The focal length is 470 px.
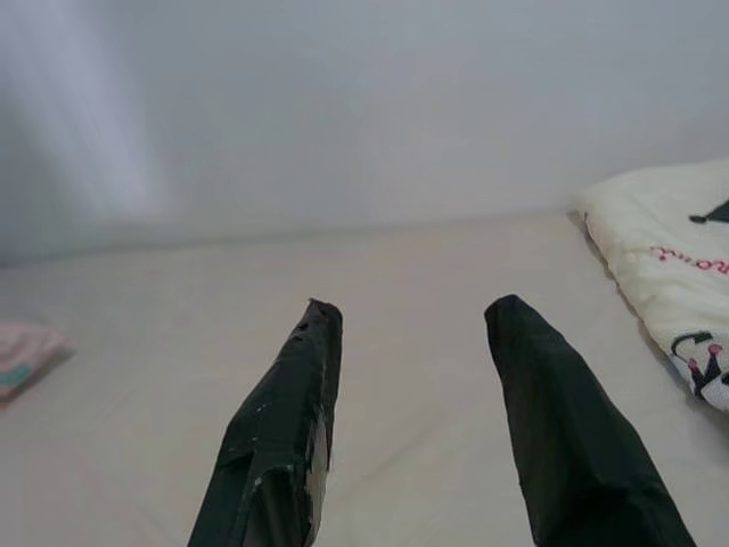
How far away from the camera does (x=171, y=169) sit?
2.891 feet

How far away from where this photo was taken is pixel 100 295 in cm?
83.1

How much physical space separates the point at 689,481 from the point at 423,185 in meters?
0.586

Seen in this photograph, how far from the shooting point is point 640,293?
561mm

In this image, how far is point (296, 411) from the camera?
0.221 feet

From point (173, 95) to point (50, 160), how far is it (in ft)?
0.989

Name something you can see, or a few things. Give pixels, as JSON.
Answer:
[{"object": "white wall", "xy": [366, 103]}]

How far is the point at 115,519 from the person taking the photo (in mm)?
460

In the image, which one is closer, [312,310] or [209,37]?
[312,310]

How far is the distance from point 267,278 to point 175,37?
1.425ft

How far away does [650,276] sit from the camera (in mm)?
558

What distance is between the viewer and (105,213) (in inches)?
37.20

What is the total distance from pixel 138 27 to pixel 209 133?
0.653ft

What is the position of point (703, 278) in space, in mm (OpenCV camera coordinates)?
(385, 4, 533)

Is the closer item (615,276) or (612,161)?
(615,276)

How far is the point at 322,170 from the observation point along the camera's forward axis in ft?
2.782

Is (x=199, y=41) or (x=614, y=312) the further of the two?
(x=199, y=41)

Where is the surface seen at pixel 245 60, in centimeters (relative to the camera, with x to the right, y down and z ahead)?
(-20.8, -36.1, 78.4)
